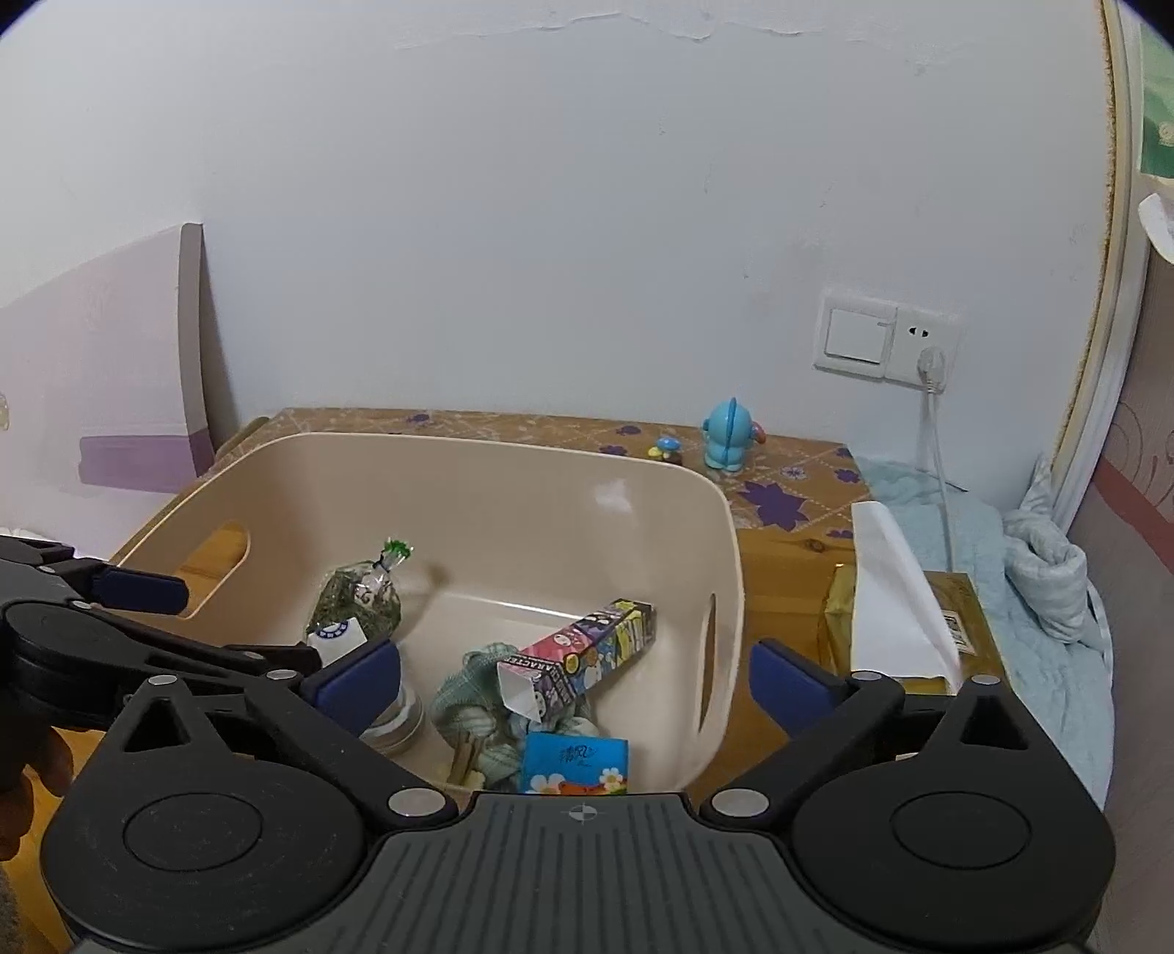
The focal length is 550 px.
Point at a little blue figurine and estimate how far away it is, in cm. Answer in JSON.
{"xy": [727, 428], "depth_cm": 50.2}
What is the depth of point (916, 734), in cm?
7.9
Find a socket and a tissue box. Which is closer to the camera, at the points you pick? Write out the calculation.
Socket: pixel (919, 329), depth ≈ 50.2 cm
Tissue box: pixel (540, 680), depth ≈ 25.1 cm
Comparison: 25.1 < 50.2
Closer to the camera: tissue box
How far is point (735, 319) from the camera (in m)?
0.55
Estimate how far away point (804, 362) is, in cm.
55.6
